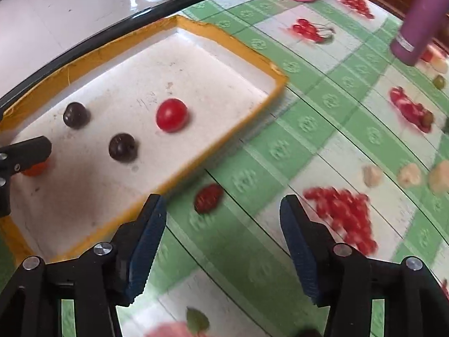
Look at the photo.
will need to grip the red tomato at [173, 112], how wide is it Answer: About 1.2in.
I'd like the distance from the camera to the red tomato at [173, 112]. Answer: About 9.2in.
